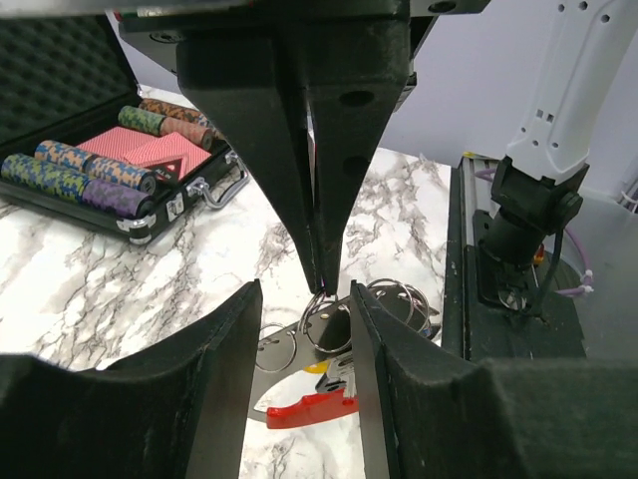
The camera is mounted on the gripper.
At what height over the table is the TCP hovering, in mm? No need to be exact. 188 millimeters
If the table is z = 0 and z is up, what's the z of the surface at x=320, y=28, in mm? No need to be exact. 281 millimeters
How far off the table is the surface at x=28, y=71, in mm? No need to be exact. 102 millimeters
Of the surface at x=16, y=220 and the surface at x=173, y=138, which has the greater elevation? the surface at x=173, y=138
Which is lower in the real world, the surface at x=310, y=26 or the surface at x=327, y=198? the surface at x=327, y=198
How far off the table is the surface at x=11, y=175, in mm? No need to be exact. 36 millimeters
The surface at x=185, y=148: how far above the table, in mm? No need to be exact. 32 millimeters
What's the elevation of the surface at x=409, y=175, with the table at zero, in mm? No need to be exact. 0 millimeters
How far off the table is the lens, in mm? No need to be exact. 297 millimeters
